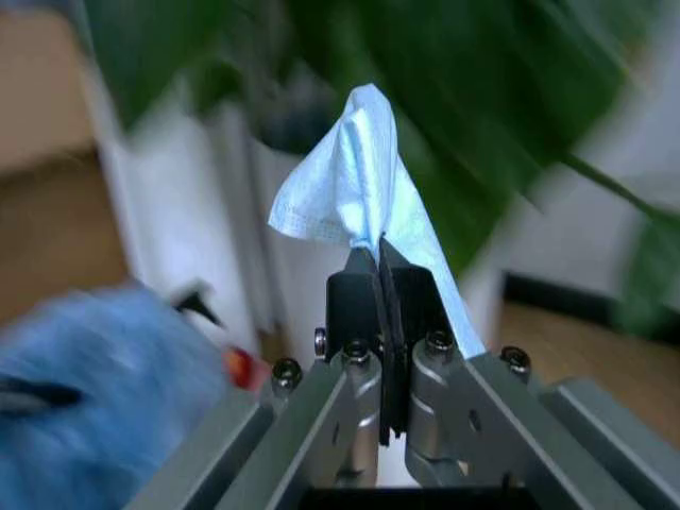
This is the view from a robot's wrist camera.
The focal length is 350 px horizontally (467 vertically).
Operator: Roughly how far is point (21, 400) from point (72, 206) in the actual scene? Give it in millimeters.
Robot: 500
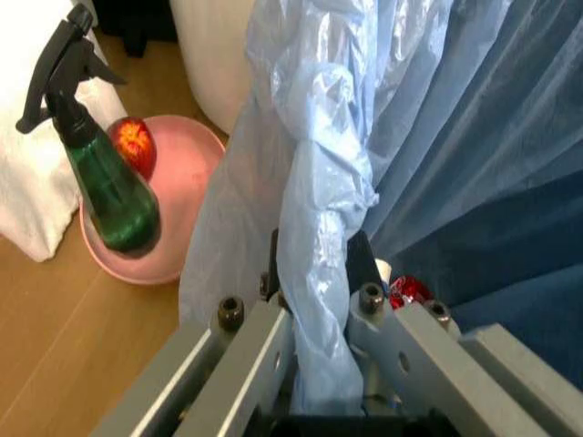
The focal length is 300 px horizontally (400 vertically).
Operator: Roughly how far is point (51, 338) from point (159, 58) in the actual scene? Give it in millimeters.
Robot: 395
